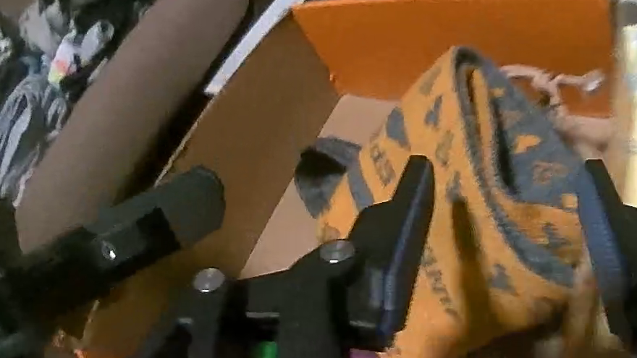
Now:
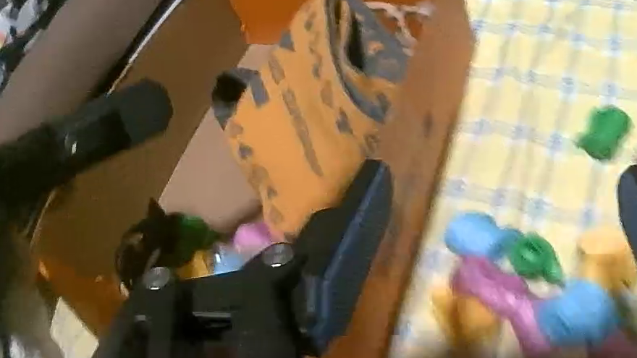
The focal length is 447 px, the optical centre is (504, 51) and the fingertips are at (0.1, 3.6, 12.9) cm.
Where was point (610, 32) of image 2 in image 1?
out of view
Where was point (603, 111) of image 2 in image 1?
out of view
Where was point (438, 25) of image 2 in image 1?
[611, 107]
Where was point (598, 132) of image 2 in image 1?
out of view
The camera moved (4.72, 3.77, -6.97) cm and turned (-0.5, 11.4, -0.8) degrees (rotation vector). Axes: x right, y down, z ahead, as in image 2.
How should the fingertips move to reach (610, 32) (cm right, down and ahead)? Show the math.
Same point in image 1: out of view, so can't triangulate
Estimated depth ≈ 33.5 cm
Right of the camera ≈ 8.1 cm
Down from the camera ≈ -1.5 cm
Offset = (right, down, depth) − fingertips = (8.1, -1.5, 33.5) − (0.1, 3.6, 12.9) = (8.0, -5.1, 20.6) cm
Between the fingers? no
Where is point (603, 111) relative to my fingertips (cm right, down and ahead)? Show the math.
Same point in image 1: out of view, so can't triangulate
Estimated depth ≈ 27.1 cm
Right of the camera = (x − centre x) × depth ÷ focal length = (603 − 504) × 27.1 ÷ 447 = 6.0 cm
Down from the camera = (y − centre y) × depth ÷ focal length = (111 − 51) × 27.1 ÷ 447 = 3.6 cm
Offset = (right, down, depth) − fingertips = (6.0, 3.6, 27.1) − (0.1, 3.6, 12.9) = (5.9, 0.0, 14.2) cm
Between the fingers? no
